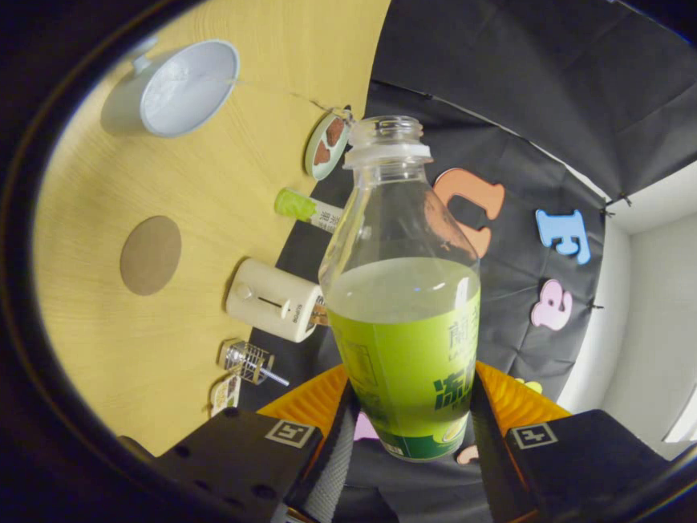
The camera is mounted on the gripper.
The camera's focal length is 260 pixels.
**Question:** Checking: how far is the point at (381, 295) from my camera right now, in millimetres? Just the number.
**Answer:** 83

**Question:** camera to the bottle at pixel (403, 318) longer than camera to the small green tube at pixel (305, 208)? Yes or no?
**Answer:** no

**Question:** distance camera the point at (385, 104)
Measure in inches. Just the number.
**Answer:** 31.9

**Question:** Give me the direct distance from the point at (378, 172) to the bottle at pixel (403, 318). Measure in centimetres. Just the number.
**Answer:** 6.1

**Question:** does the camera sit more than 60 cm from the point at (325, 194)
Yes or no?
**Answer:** yes

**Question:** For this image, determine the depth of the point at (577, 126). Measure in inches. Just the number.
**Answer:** 23.8

